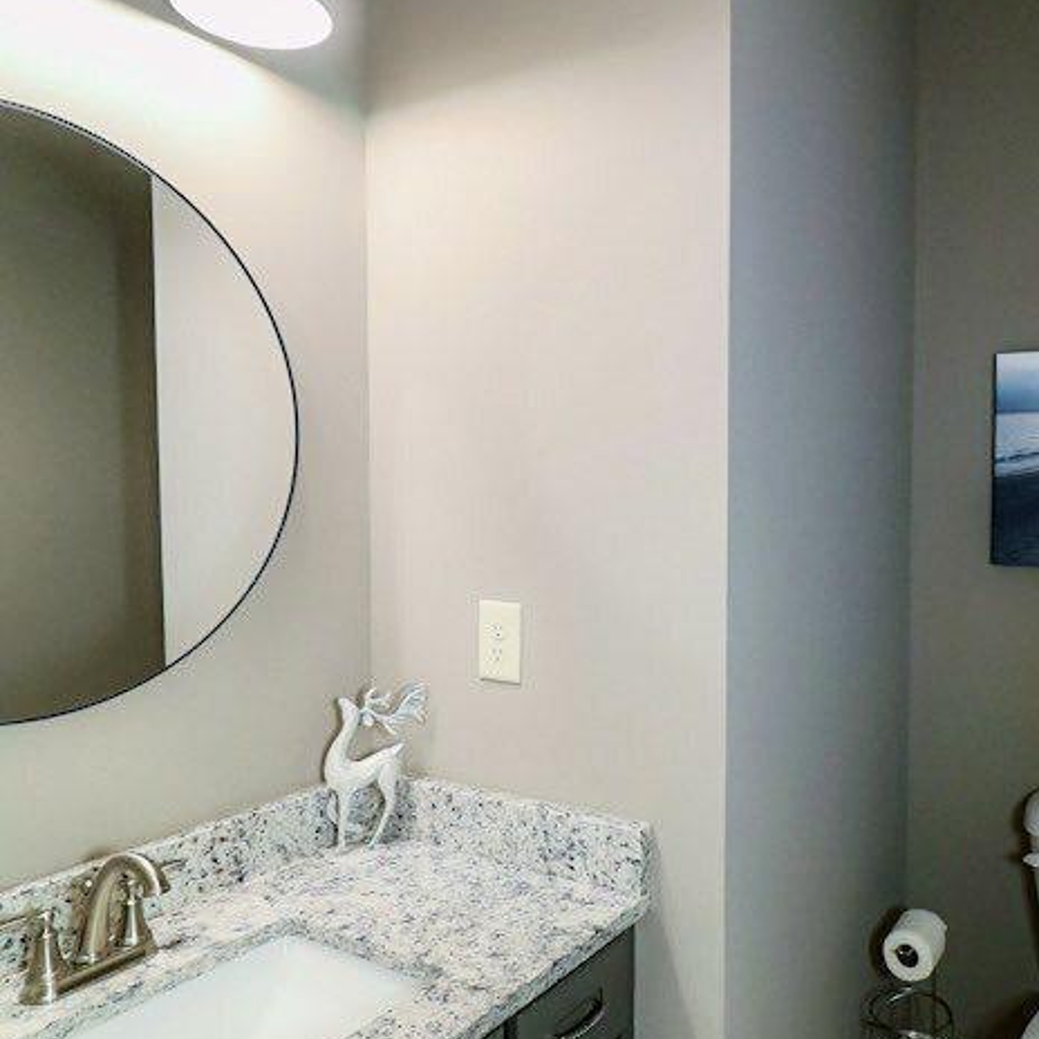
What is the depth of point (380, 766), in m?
1.620
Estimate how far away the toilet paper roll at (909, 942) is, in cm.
200.0
